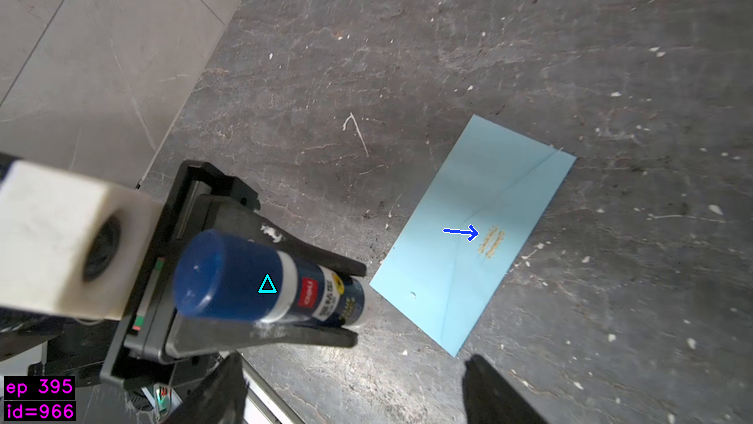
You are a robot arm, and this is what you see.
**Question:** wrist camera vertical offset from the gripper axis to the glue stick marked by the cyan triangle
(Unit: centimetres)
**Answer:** 2.2 up

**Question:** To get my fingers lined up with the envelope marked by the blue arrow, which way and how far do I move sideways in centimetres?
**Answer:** 12.9 to the right

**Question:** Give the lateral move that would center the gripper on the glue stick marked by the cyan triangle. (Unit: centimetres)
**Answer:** 2.8 to the left

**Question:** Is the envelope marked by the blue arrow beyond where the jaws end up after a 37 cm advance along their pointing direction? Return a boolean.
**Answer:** false

